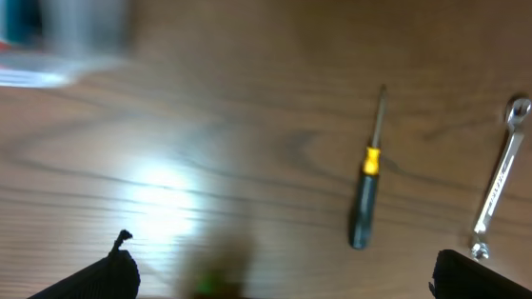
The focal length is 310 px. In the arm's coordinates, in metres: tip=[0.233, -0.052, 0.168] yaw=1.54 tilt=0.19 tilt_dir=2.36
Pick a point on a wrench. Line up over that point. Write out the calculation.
Wrench: pixel (519, 108)
Spot straight below the gripper: (256, 141)
Error right in the image ≈ 0.238 m
Error up in the image ≈ 0.029 m
Image right, in the arm's axes = (cos(yaw), sin(yaw)) = (cos(1.54), sin(1.54)) = (0.031, 1.000)
Image up, in the arm's axes = (-sin(yaw), cos(yaw)) = (-1.000, 0.031)
Move = error right × image right + error up × image up = 0.238 × (0.031, 1.000) + 0.029 × (-1.000, 0.031) = (-0.022, 0.239) m
Target = tip + move = (0.233, -0.052) + (-0.022, 0.239) = (0.211, 0.187) m
Distance to move = √((-0.022)² + 0.239²) = 0.240 m
Lined up before moving (within 0.02 m)? 0.240 ≥ 0.02, so no
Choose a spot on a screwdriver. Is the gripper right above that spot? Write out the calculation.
Screwdriver: pixel (363, 209)
Spot straight below the gripper: (256, 141)
Error right in the image ≈ 0.095 m
Error up in the image ≈ -0.061 m
Image right, in the arm's axes = (cos(yaw), sin(yaw)) = (cos(1.54), sin(1.54)) = (0.031, 1.000)
Image up, in the arm's axes = (-sin(yaw), cos(yaw)) = (-1.000, 0.031)
Move = error right × image right + error up × image up = 0.095 × (0.031, 1.000) + (-0.061) × (-1.000, 0.031) = (0.064, 0.093) m
Target = tip + move = (0.233, -0.052) + (0.064, 0.093) = (0.297, 0.041) m
Distance to move = √(0.064² + 0.093²) = 0.113 m
Lined up (within 0.02 m)? 0.113 ≥ 0.02, so no
